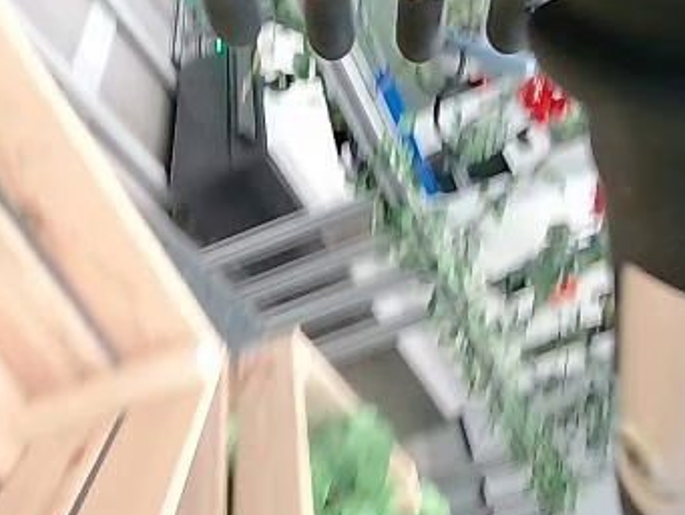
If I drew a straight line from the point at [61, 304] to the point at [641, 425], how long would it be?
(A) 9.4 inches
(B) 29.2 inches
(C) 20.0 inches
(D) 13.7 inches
D
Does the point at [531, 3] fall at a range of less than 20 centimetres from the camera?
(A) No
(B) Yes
B
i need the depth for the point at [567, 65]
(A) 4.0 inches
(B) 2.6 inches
B
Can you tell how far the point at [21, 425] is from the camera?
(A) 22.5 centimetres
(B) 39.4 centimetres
B
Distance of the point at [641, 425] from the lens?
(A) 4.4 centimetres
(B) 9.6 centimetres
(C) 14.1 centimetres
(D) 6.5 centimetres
B
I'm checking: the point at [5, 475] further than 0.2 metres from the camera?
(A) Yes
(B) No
A
